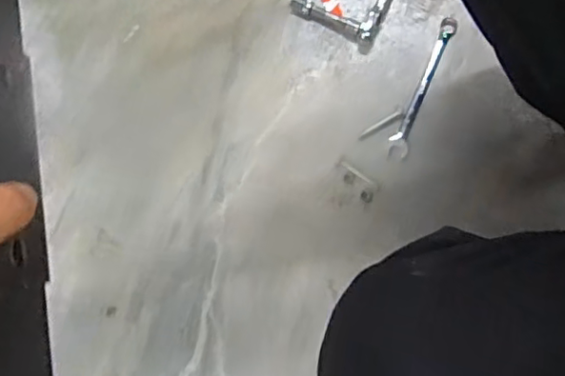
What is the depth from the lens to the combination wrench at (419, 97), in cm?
72.3
